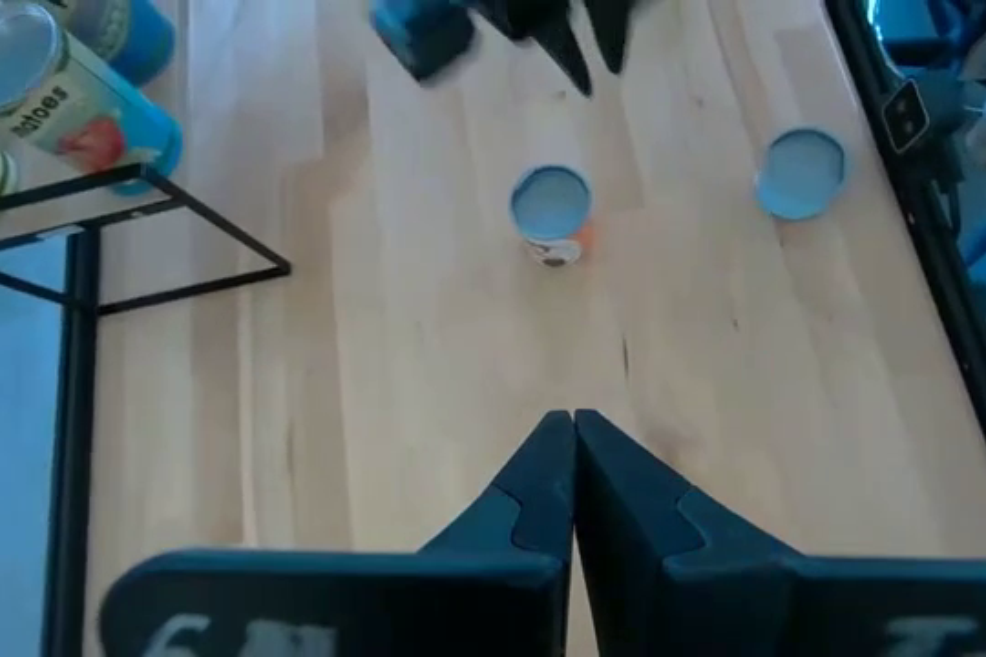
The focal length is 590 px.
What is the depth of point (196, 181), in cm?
58.3
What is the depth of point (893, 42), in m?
1.235
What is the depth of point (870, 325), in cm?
44.2
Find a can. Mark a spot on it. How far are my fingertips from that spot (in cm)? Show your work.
Where the fingertips would meet: at (567, 438), depth ≈ 11.0 cm
Can: at (26, 75), depth ≈ 32.0 cm
Forward = object depth − fingertip depth = 32.0 − 11.0 = 21.0 cm
Right of the fingertips ≈ -27.6 cm
Down from the fingertips ≈ -16.1 cm
Distance = √(forward² + right² + down²) = √(21.0² + (-27.6)² + (-16.1)²) = 38.2 cm
